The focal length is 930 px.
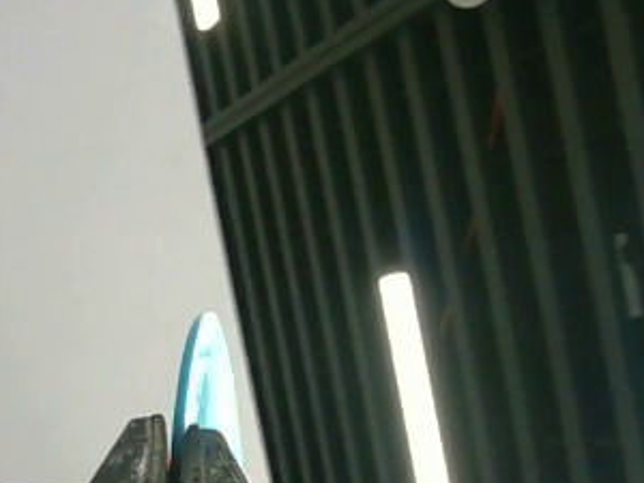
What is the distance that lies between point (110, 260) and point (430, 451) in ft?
5.840

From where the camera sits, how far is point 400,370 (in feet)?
8.477

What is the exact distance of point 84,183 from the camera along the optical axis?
0.913 metres

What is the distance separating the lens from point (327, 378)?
289.3 centimetres

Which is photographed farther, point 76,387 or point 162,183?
point 162,183

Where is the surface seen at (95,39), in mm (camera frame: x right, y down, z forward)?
(-234, -206, 945)

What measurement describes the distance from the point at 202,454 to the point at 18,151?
0.819m

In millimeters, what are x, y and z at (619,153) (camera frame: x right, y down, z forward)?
(581, -170, 1984)

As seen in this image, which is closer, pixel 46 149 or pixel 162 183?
pixel 46 149

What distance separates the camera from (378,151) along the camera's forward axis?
8.293ft

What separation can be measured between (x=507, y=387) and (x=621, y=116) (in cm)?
69.6

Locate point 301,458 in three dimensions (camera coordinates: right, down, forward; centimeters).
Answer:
(-7.5, 72.7, 307.9)

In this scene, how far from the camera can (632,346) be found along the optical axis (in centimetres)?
196.6

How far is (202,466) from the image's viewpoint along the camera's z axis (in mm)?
115

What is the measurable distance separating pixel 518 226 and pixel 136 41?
139.5 cm

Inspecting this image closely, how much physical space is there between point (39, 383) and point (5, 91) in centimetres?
28.6

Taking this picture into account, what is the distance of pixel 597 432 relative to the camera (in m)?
2.093

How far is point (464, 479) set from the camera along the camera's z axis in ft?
8.075

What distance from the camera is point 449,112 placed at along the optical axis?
2.325 meters

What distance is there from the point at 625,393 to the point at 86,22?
143.2 cm
